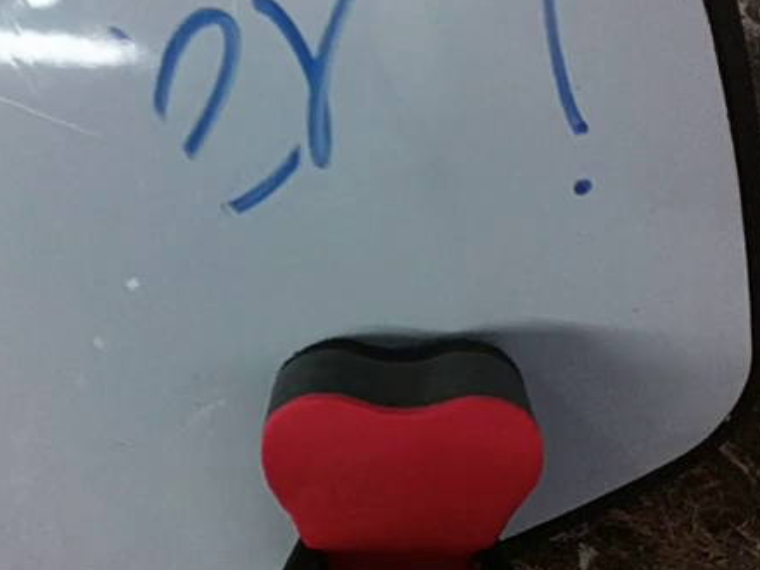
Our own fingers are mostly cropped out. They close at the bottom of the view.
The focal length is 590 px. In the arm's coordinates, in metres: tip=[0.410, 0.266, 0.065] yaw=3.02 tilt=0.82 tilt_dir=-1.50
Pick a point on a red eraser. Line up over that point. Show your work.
Red eraser: at (401, 456)
Spot straight below the gripper: (398, 546)
Error right in the picture: about 0.005 m
Error up in the picture: about 0.017 m
Picture right, in the arm's axes = (cos(yaw), sin(yaw)) = (cos(3.02), sin(3.02)) = (-0.993, 0.121)
Picture up, in the arm's axes = (-sin(yaw), cos(yaw)) = (-0.121, -0.993)
Move = error right * picture right + error up * picture up = 0.005 * (-0.993, 0.121) + 0.017 * (-0.121, -0.993) = (-0.007, -0.016) m
Target = tip + move = (0.410, 0.266) + (-0.007, -0.016) = (0.403, 0.250) m
Distance to move = sqrt((-0.007)^2 + (-0.016)^2) = 0.017 m
Already lined up (within 0.02 m)? 0.017 < 0.02, so yes
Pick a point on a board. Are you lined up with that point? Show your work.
Board: at (66, 349)
Spot straight below the gripper: (398, 546)
Error right in the picture: about -0.047 m
Error up in the picture: about 0.031 m
Picture right, in the arm's axes = (cos(yaw), sin(yaw)) = (cos(3.02), sin(3.02)) = (-0.993, 0.121)
Picture up, in the arm's axes = (-sin(yaw), cos(yaw)) = (-0.121, -0.993)
Move = error right * picture right + error up * picture up = -0.047 * (-0.993, 0.121) + 0.031 * (-0.121, -0.993) = (0.043, -0.036) m
Target = tip + move = (0.410, 0.266) + (0.043, -0.036) = (0.453, 0.230) m
Distance to move = sqrt(0.043^2 + (-0.036)^2) = 0.056 m
Lined up (within 0.02 m)? 0.056 >= 0.02, so no
